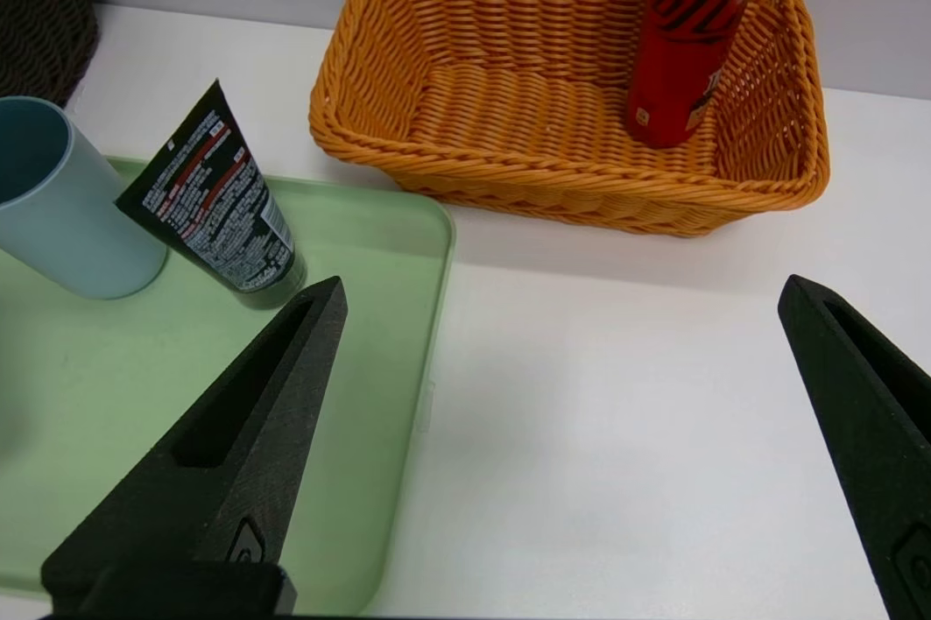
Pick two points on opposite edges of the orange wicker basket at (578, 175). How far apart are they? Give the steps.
Real span ≈ 29.8 cm
Edges: (308, 118), (825, 118)
Span in the image = 825 - 308 = 517 px
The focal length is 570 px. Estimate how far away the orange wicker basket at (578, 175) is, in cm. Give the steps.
Distance from the camera = focal length × real span / span in the image = 570 × 29.8 / 517 = 32.9 cm
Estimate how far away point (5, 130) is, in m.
0.299
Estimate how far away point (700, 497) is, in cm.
32.1
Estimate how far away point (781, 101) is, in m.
0.356
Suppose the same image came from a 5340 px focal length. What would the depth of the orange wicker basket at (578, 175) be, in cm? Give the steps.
Distance from the camera = focal length × real span / span in the image = 5340 × 29.8 / 517 = 307.8 cm
